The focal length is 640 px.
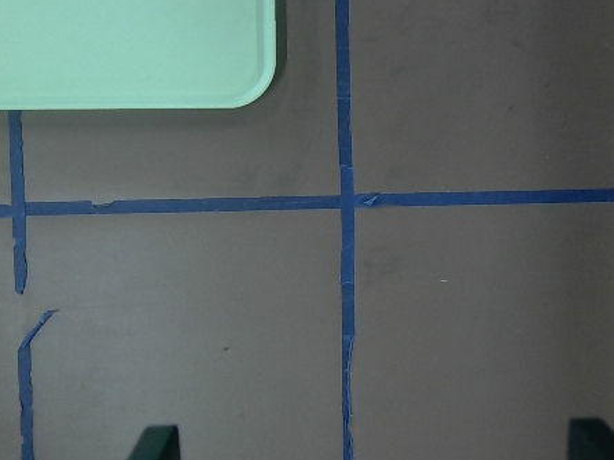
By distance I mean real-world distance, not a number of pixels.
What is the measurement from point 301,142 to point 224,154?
5.8 centimetres

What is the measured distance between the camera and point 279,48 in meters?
0.468

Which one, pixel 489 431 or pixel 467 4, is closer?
pixel 467 4

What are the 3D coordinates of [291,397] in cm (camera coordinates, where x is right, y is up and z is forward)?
(-1.2, -13.0, 49.9)

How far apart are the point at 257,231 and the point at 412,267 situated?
121mm

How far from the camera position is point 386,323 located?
492 millimetres

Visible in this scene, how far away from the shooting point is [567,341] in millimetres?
492

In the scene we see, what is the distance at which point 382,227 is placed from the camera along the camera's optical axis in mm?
484

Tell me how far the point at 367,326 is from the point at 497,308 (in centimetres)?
10.1

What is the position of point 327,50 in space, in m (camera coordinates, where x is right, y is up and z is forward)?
(0.015, 0.133, 0.468)

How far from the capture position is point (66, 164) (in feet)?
1.571

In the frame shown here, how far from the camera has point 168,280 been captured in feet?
1.604

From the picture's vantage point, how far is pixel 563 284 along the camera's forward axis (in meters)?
0.488

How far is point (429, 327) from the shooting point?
492 millimetres

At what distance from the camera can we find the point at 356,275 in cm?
48.8

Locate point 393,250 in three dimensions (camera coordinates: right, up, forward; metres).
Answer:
(0.066, -0.016, 0.485)

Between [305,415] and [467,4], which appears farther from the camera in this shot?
[305,415]

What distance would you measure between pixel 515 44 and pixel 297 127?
0.571 ft

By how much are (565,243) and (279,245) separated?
0.716 ft

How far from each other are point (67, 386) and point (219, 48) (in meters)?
0.282

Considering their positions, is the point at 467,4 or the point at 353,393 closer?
the point at 467,4
